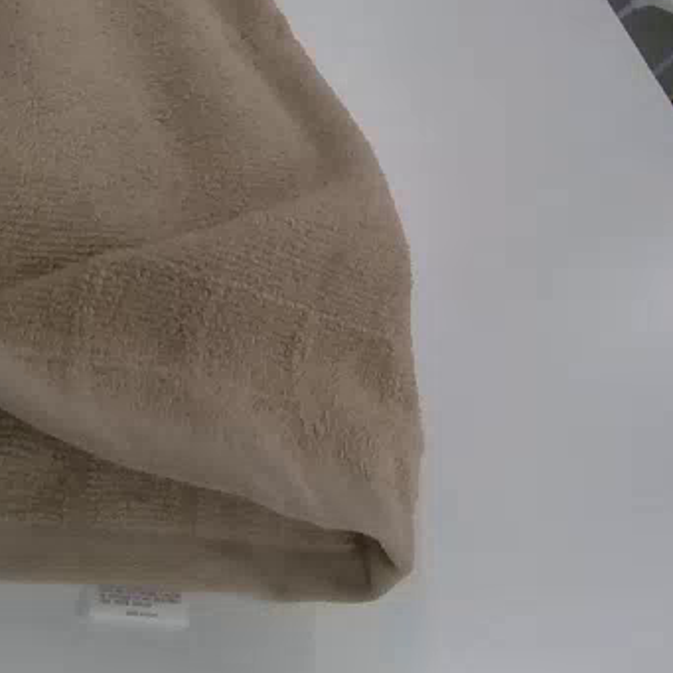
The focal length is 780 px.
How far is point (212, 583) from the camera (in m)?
0.210
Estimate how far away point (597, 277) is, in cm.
38.2
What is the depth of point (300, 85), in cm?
28.4
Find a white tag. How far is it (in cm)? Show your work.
Location: (109, 604)
Edges: (82, 601), (187, 610)
Size in the image = sqrt((187 - 82)^2 + (610 - 601)^2) = 105 px
Actual size ≈ 2.8 cm
Depth = focal length * actual size / size in the image = 780 * 2.8 / 105 = 20.8 cm
